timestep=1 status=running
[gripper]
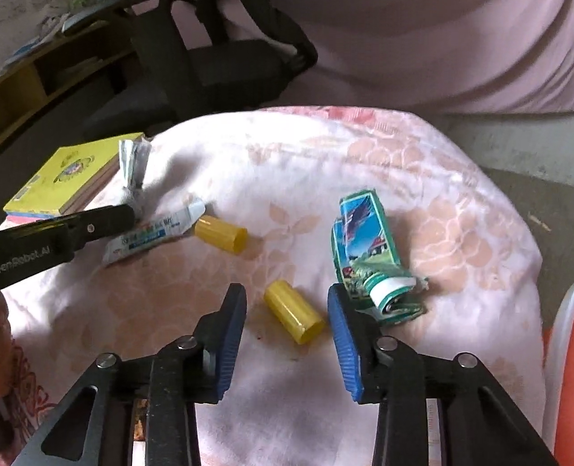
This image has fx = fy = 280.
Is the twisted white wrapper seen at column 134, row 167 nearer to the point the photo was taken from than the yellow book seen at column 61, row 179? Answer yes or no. yes
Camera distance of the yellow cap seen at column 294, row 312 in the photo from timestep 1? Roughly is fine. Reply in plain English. Its depth is about 5 inches.
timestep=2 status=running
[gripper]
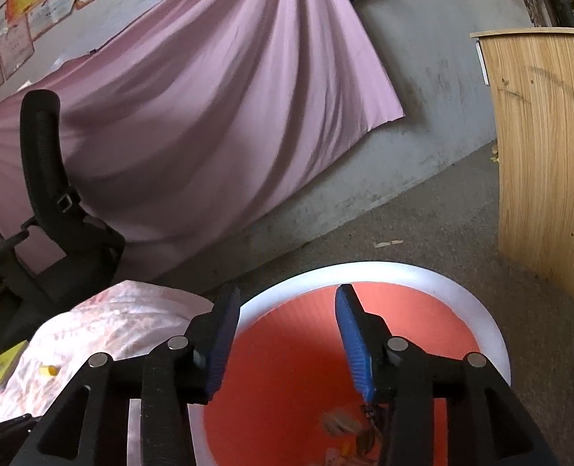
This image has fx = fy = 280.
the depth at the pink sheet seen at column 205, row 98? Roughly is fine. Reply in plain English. Its depth is about 35 inches.
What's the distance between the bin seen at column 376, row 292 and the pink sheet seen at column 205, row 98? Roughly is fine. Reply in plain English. Estimated: 35 inches.
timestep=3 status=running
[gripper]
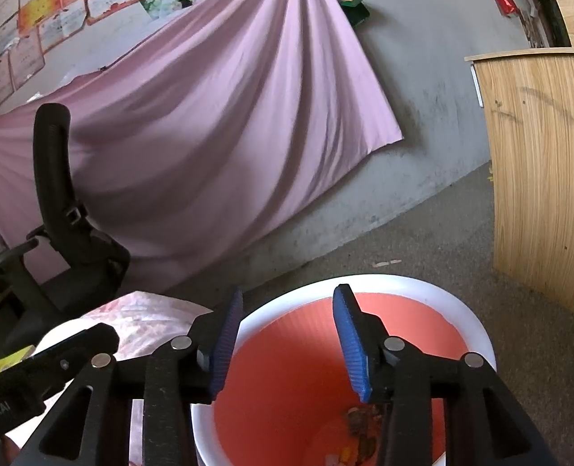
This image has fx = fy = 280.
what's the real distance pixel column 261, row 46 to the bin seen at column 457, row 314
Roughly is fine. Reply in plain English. About 44 inches apart.
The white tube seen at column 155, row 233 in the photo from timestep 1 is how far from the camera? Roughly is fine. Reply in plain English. The white tube seen at column 155, row 233 in the photo from timestep 1 sits about 6 inches away.
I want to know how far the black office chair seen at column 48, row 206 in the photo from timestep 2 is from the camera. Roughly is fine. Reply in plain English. It's about 19 inches away.
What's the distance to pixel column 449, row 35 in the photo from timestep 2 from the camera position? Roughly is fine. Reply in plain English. Roughly 43 inches from the viewpoint.
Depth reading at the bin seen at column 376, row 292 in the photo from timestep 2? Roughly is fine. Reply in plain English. About 11 inches.
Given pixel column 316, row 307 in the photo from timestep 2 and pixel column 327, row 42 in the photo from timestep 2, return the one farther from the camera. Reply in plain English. Pixel column 327, row 42 in the photo from timestep 2, I'd say.
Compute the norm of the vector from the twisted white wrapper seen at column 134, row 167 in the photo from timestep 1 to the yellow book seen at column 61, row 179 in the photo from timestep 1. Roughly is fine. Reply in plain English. approx 6 inches
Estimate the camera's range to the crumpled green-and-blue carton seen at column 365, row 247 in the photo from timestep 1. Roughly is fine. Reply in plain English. 5 inches or so.
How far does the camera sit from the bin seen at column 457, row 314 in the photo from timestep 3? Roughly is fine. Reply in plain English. Roughly 9 inches.
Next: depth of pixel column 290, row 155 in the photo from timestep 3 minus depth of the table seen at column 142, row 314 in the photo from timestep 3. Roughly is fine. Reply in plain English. Roughly 29 inches farther from the camera.
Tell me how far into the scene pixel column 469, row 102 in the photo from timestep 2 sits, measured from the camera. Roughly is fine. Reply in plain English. Pixel column 469, row 102 in the photo from timestep 2 sits about 51 inches away.
